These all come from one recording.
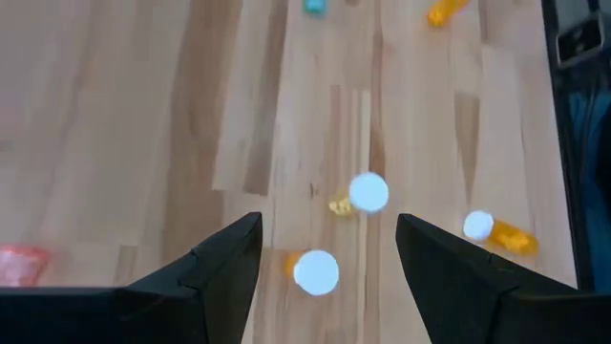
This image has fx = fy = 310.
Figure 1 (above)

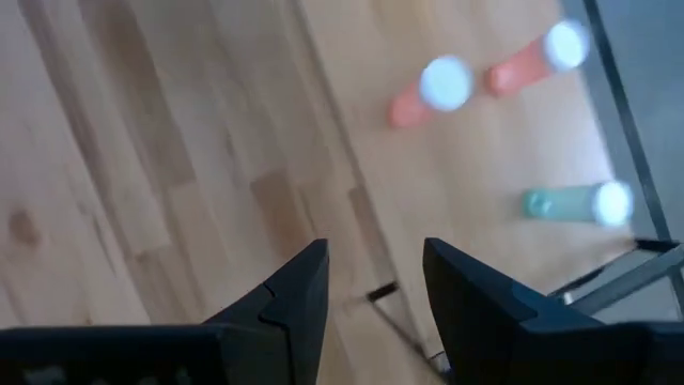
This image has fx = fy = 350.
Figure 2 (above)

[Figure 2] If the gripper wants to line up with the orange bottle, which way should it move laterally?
right

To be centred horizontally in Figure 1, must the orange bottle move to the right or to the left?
left

